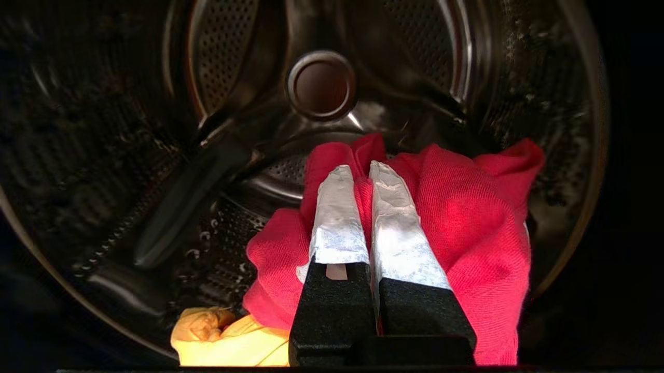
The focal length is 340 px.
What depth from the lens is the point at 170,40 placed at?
536 millimetres

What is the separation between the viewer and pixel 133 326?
0.307m

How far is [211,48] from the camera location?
1.892 ft

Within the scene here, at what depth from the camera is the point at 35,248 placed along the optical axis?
25.9 cm

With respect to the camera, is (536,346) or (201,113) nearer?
(536,346)

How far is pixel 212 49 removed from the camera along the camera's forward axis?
578mm

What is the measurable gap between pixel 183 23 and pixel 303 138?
0.277 metres

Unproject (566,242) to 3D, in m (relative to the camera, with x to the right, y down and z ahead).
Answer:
(0.168, 0.040, 0.238)

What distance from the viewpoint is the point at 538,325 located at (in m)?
0.248

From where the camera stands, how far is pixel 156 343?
0.312 meters

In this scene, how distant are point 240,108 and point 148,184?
0.724ft

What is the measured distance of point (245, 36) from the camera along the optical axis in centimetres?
57.4

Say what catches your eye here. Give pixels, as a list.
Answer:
- red garment (466, 232)
- drum (155, 130)

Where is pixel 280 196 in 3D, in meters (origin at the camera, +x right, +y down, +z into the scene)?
(-0.106, 0.017, 0.672)

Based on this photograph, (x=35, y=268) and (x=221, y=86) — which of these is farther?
(x=221, y=86)

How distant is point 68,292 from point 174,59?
1.354 ft

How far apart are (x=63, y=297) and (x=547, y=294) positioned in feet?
1.248
